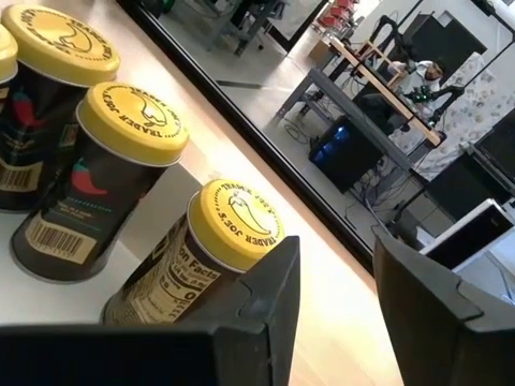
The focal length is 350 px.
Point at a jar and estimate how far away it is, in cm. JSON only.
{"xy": [132, 139], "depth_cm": 15.4}
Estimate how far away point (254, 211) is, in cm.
17.3
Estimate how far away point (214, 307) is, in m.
0.063
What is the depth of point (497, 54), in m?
3.496
